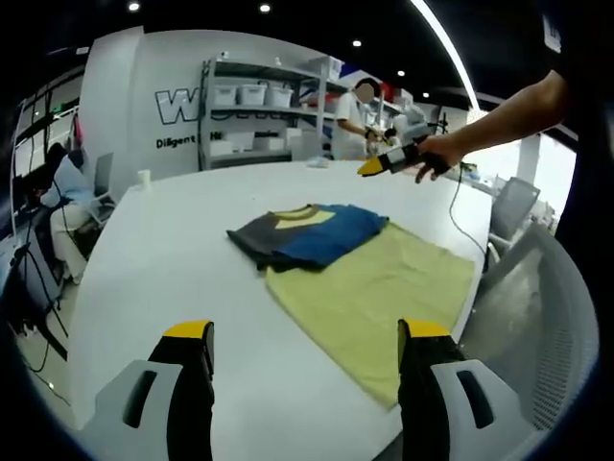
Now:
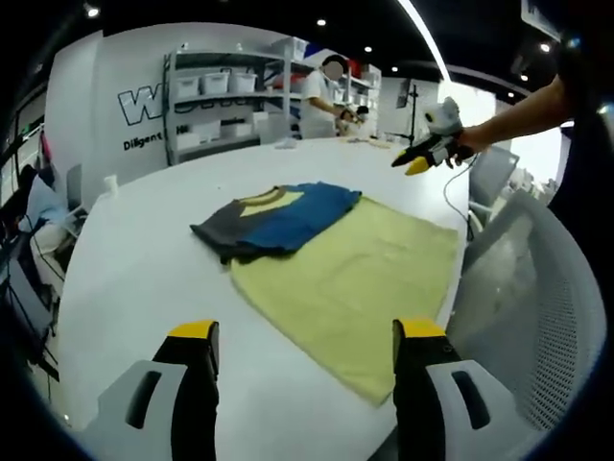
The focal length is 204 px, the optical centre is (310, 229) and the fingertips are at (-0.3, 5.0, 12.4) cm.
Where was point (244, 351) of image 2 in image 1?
[273, 352]
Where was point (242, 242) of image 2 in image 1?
[276, 252]
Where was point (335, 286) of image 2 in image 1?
[362, 302]
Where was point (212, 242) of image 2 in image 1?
[247, 249]
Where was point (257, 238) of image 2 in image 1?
[291, 250]
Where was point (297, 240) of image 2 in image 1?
[329, 256]
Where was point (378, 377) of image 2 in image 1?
[392, 382]
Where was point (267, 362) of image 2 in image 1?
[294, 364]
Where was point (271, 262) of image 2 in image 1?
[303, 274]
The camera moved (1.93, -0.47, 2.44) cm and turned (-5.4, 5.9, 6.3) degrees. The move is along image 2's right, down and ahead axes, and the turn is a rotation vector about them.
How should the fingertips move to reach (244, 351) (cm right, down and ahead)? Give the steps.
Same point in image 1: (273, 352)
Lens distortion: too large to triangulate
Depth by eye: about 16.1 cm
Right of the camera: about -6.3 cm
Down from the camera: about 11.6 cm
Offset = (right, down, depth) - fingertips = (-6.3, 11.6, 16.1) - (-0.3, 5.0, 12.4) = (-6.0, 6.6, 3.7) cm
If I closed now, would that point be between the fingertips? no
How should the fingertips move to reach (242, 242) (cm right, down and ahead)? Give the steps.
Same point in image 1: (276, 252)
Lens distortion: too large to triangulate
Depth by eye: about 28.9 cm
Right of the camera: about -10.1 cm
Down from the camera: about 1.9 cm
Offset = (right, down, depth) - fingertips = (-10.1, 1.9, 28.9) - (-0.3, 5.0, 12.4) = (-9.8, -3.1, 16.5) cm
If I closed now, would that point be between the fingertips? no
